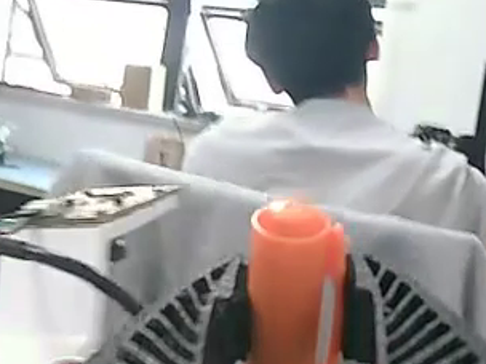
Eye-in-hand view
How far apart are the spot at (432, 48) and the marker @ (293, 310) in real space, point to point?
205cm
Give me the depth of the marker @ (293, 310).
13cm
I want to know how far the spot at (99, 18) is from the spot at (69, 31).
15cm
Depth check: is the spot at (462, 86) in front of the spot at (69, 31) from the camera's point of view?
Yes
Estimate depth: the spot at (130, 7).
269cm
the spot at (432, 48) further from lens than the spot at (99, 18)
No
